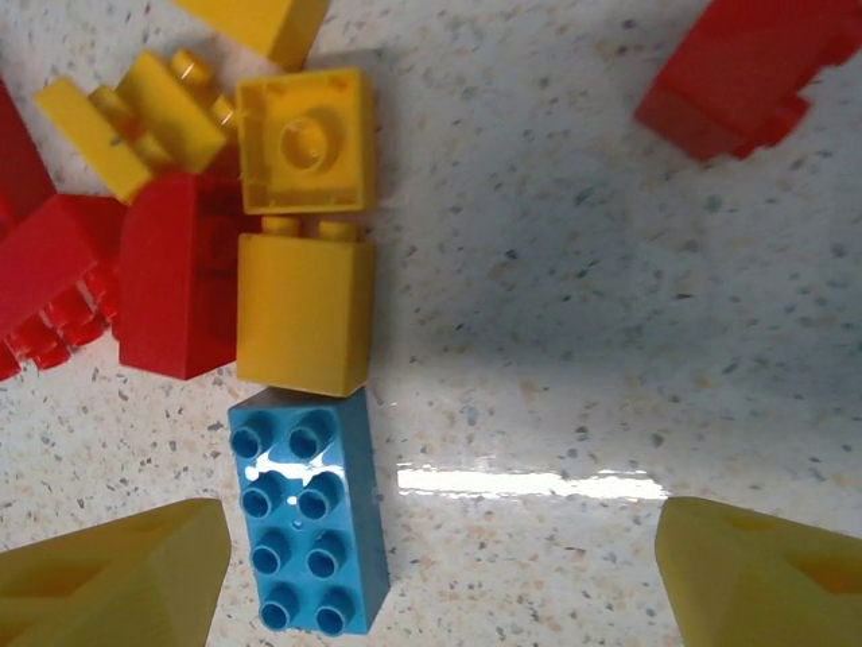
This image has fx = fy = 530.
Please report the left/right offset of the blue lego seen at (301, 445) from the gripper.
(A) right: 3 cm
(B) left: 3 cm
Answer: (B)
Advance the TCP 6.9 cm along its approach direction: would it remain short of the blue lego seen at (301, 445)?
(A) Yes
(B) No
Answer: (B)
